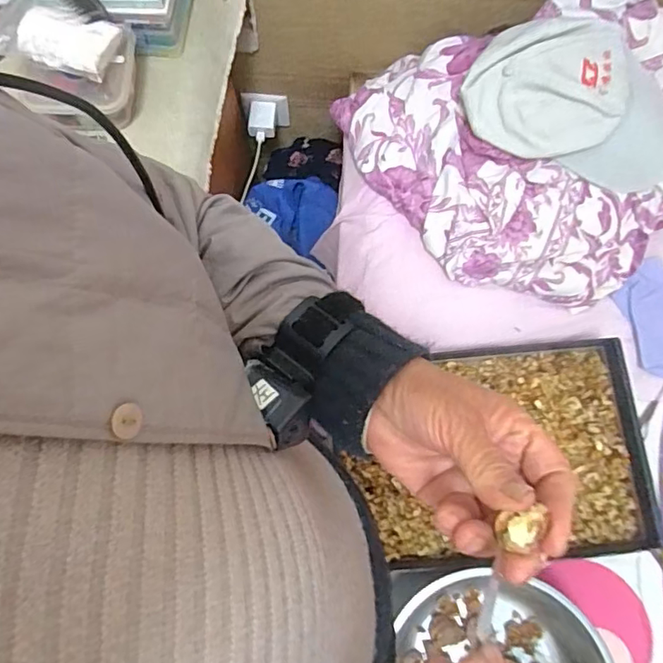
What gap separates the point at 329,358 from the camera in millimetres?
308

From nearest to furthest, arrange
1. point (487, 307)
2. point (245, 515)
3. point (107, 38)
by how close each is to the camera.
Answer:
1. point (245, 515)
2. point (107, 38)
3. point (487, 307)

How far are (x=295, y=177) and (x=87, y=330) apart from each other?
91.2 cm

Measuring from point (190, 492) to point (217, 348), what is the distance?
66 mm

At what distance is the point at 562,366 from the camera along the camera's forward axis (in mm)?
694

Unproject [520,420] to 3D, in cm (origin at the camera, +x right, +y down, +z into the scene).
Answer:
(10.0, 4.7, 28.3)

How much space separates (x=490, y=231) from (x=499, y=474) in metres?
0.494

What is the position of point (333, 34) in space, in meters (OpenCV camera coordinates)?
(0.003, -0.452, 0.797)

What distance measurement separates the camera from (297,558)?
0.256 metres

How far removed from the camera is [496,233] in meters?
0.683

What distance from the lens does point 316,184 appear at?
1.024 m

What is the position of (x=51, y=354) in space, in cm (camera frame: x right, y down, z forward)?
(-8.9, 0.7, 16.9)

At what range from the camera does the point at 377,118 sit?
760 mm

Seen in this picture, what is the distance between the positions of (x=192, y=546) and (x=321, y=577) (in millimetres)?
96

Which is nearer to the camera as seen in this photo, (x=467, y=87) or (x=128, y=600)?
(x=128, y=600)

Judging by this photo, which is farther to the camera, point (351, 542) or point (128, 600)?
point (351, 542)

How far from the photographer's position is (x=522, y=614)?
64.5 centimetres

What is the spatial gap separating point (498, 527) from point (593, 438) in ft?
1.622

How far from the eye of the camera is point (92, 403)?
6.92 inches

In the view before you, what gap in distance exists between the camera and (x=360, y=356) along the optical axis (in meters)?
0.304

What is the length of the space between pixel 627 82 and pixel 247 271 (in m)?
0.591

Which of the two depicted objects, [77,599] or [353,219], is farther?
[353,219]

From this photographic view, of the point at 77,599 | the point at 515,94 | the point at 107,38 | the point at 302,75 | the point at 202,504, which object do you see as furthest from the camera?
the point at 302,75
